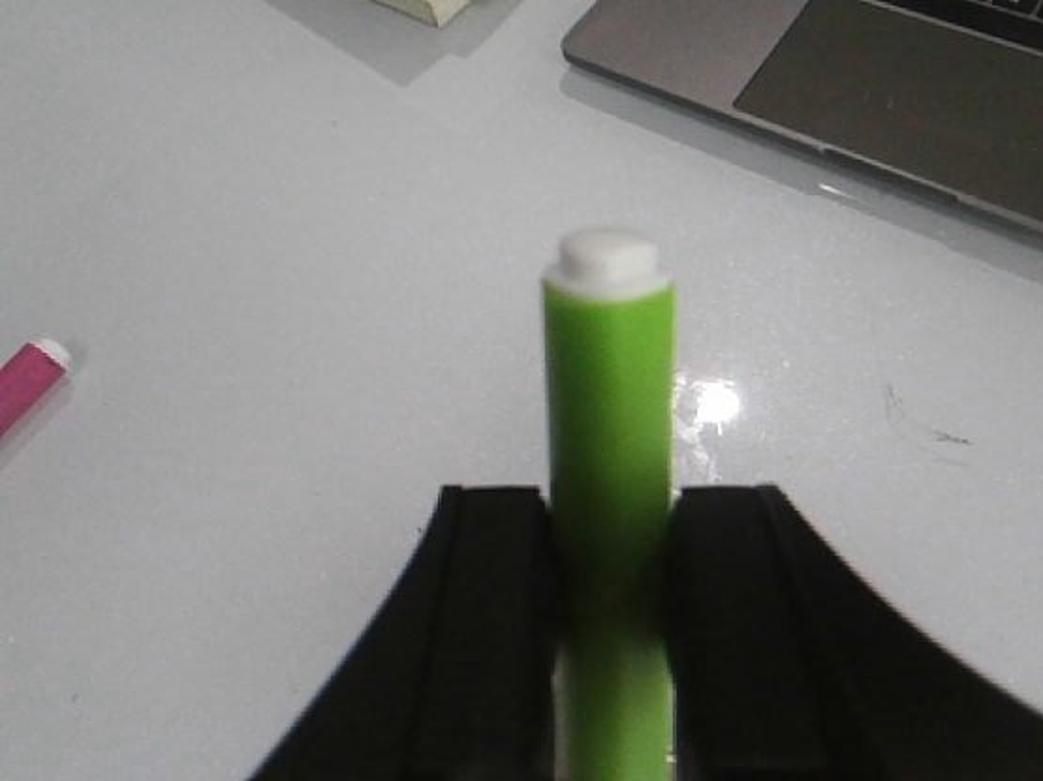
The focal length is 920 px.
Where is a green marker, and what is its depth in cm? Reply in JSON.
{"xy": [607, 293], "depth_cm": 9.3}
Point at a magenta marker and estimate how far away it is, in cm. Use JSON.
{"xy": [40, 363], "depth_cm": 31.8}
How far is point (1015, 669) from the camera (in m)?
0.257
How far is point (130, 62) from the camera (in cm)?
42.7
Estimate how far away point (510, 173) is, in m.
0.374
